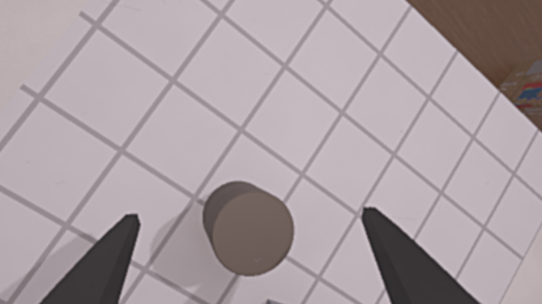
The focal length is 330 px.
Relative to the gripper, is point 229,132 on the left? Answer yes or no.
yes
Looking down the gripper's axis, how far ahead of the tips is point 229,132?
approximately 5.1 centimeters
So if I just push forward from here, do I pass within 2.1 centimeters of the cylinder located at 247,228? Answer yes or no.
yes
